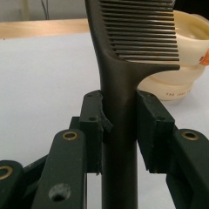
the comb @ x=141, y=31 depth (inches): 3.7
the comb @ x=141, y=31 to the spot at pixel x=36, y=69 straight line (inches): 8.9
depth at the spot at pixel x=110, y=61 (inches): 3.4
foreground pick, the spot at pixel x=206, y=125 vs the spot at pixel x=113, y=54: spot at pixel x=113, y=54
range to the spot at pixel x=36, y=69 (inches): 11.2
